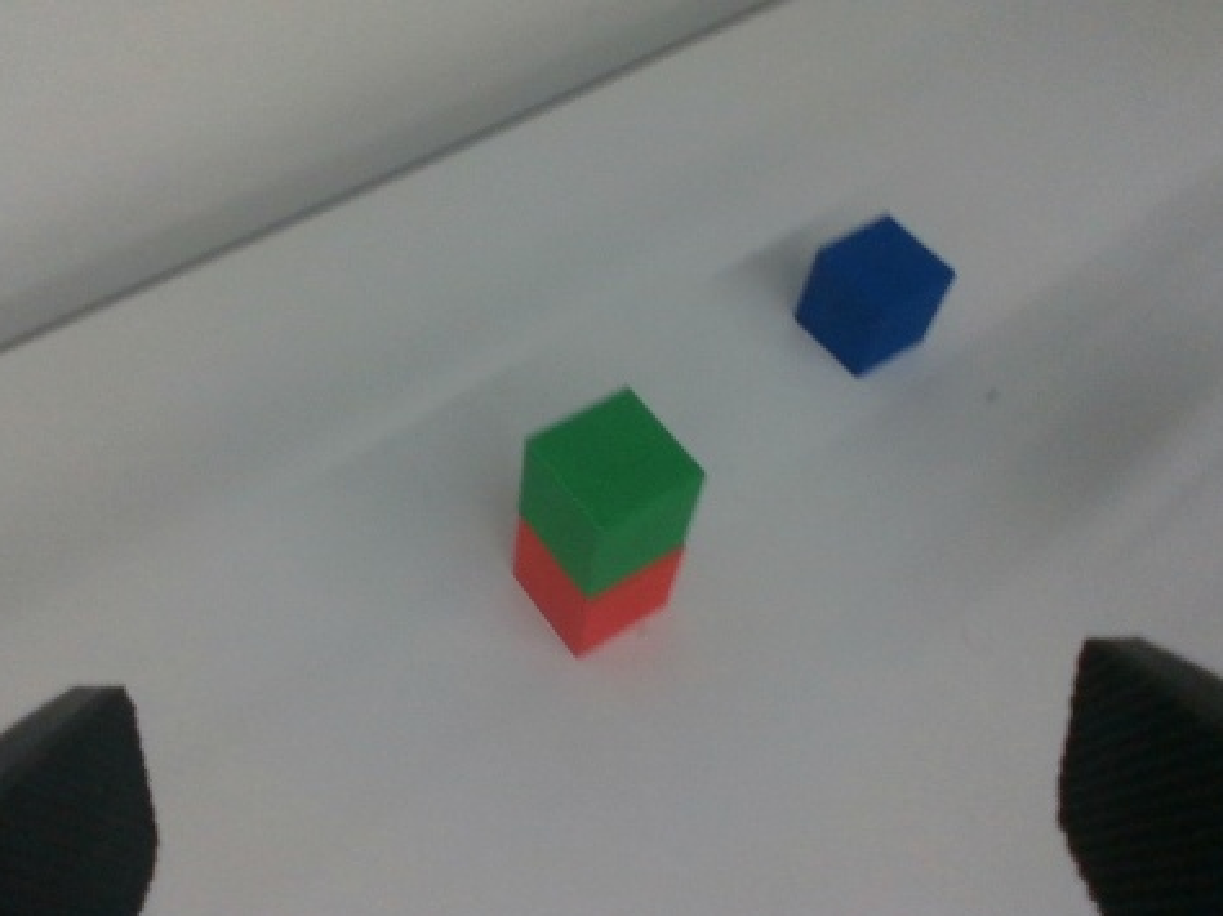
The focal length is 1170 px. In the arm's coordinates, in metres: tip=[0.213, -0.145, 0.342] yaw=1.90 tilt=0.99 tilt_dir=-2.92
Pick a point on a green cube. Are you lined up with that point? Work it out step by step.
Green cube: pixel (612, 476)
Where the gripper would land if lowered vertically: below the image
Gap right in the image ~ 0.054 m
Gap up in the image ~ 0.199 m
Image right, in the arm's axes = (cos(yaw), sin(yaw)) = (cos(1.90), sin(1.90)) = (-0.323, 0.946)
Image up, in the arm's axes = (-sin(yaw), cos(yaw)) = (-0.946, -0.323)
Move = gap right * image right + gap up * image up = 0.054 * (-0.323, 0.946) + 0.199 * (-0.946, -0.323) = (-0.206, -0.013) m
Goal = tip + move = (0.213, -0.145) + (-0.206, -0.013) = (0.007, -0.158) m
Length of the move = sqrt((-0.206)**2 + (-0.013)**2) = 0.206 m
Lined up (within 0.02 m)? 0.206 >= 0.02, so no
